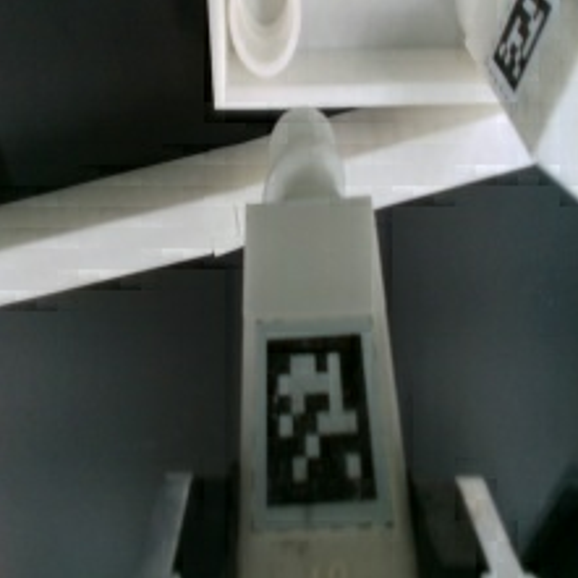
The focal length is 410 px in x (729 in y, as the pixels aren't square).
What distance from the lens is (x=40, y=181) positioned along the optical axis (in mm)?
243

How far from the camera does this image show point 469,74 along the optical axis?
0.712ft

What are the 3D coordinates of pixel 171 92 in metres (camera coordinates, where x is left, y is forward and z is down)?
(0.065, 0.228, -0.061)

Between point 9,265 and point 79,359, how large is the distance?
77 mm

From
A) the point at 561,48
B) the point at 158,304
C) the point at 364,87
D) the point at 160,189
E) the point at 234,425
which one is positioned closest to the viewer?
the point at 561,48

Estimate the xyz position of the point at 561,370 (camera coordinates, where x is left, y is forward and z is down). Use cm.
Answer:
(-21.0, 31.9, 3.5)

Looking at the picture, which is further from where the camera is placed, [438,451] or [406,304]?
[438,451]

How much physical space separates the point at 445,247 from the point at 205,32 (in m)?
0.17

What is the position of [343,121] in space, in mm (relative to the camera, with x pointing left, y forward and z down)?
(-29, 218, -50)

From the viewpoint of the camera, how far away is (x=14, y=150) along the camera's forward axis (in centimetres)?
23.5

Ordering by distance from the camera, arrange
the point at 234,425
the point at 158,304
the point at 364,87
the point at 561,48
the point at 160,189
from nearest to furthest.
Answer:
the point at 561,48 → the point at 364,87 → the point at 160,189 → the point at 158,304 → the point at 234,425

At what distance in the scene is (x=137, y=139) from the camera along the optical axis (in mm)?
237

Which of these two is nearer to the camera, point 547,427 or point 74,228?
point 74,228

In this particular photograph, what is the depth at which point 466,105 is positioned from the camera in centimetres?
21.2

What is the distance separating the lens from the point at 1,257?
22.4 centimetres

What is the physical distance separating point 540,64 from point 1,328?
0.32 m

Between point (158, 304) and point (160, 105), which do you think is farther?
point (158, 304)

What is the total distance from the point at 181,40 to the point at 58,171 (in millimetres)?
88

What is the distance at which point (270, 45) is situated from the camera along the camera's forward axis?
0.20 metres

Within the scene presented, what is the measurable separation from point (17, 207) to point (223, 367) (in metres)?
0.14

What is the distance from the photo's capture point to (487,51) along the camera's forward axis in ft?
0.60

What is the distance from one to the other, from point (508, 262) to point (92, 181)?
0.27 metres

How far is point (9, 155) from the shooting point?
0.775 ft
